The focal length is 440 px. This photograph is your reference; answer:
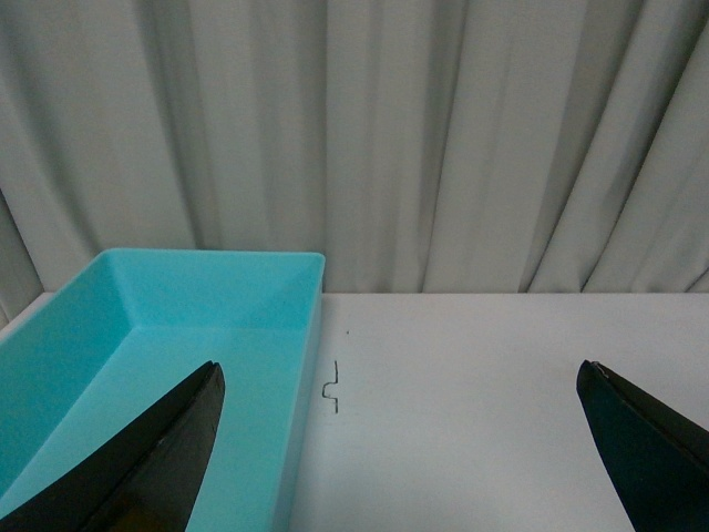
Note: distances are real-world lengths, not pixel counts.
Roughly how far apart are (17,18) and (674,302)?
2.657 ft

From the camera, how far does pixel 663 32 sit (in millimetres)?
415

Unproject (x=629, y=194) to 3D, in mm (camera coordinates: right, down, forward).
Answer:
(327, -92, 520)

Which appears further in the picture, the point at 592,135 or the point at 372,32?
the point at 592,135

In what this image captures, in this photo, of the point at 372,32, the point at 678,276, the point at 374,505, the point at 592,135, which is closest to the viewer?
the point at 374,505

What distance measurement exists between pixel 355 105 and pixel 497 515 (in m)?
0.385

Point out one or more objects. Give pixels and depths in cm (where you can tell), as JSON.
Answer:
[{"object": "small bent wire", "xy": [336, 380]}, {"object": "teal bin", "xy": [132, 323], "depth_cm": 51.4}]

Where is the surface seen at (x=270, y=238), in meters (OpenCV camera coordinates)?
(-0.101, -0.041, 0.537)

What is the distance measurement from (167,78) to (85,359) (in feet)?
0.970

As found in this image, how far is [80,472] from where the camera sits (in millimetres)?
66

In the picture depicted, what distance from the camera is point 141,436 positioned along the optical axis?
7.3 centimetres

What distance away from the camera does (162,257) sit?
475 mm

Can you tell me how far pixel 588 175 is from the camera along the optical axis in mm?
495

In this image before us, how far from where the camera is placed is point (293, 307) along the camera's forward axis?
501 millimetres

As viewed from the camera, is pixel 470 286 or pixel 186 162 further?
pixel 470 286

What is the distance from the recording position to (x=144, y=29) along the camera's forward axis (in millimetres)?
410

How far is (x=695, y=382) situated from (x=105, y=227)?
2.260 feet

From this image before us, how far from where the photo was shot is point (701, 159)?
47.9 centimetres
